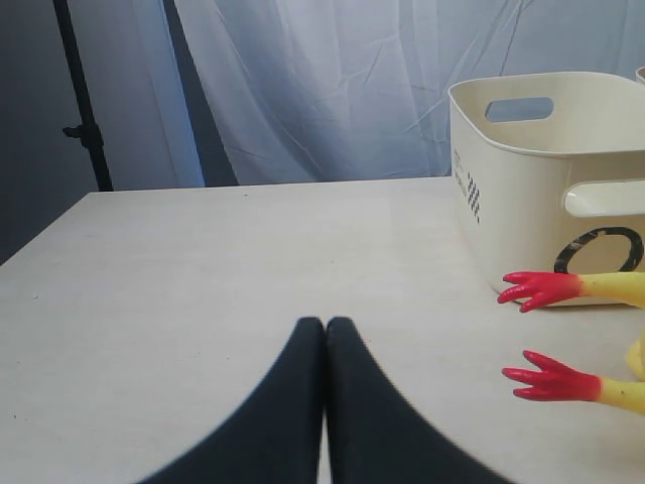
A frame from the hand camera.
**Question:** Which of pixel (466,29) and pixel (47,94) is at the greater distance from the camera?
**Answer:** pixel (47,94)

**Question:** Work out how far pixel (66,168) is from the camera's viewpoint. Use meters. Digits only.
**Answer:** 1.010

**Question:** need distance pixel (113,31) to pixel (592,61)
Use meters. Digits only.
**Answer:** 0.845

**Question:** what depth is pixel (592,61) at
Use meters. Digits only.
**Answer:** 0.737

**Question:** What is the depth value of pixel (113,31) in meters? Digits only.
**Answer:** 0.972

**Question:** Is it more than 0.04 m from the camera to pixel (458,454)?
**Answer:** Yes

